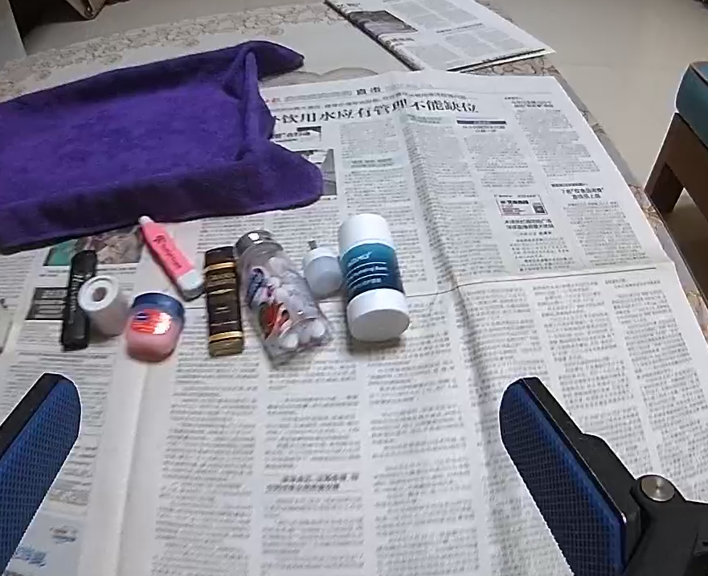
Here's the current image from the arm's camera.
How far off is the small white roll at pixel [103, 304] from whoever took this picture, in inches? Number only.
11.1
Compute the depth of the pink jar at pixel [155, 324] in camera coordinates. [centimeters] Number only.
28.5
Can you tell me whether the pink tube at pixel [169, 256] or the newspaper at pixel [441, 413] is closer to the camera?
newspaper
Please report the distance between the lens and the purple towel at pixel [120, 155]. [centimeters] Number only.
41.1
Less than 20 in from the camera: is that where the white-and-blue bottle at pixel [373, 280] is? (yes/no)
yes
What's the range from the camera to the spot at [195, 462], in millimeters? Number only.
253
